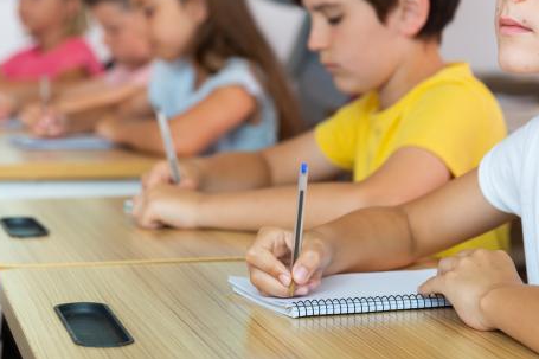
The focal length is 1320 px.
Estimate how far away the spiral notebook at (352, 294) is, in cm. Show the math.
Edges: (228, 281), (436, 273)
Actual size ≈ 19.0 cm
Size in pixels = √((436 − 228)² + (281 − 273)²) = 208 px
Depth = focal length × actual size / size in pixels = 1320 × 19.0 / 208 = 120.6 cm
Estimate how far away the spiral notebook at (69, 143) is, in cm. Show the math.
Edges: (11, 142), (112, 142)
Actual size ≈ 19.5 cm
Size in pixels = 112 − 11 = 101 px
Depth = focal length × actual size / size in pixels = 1320 × 19.5 / 101 = 254.9 cm
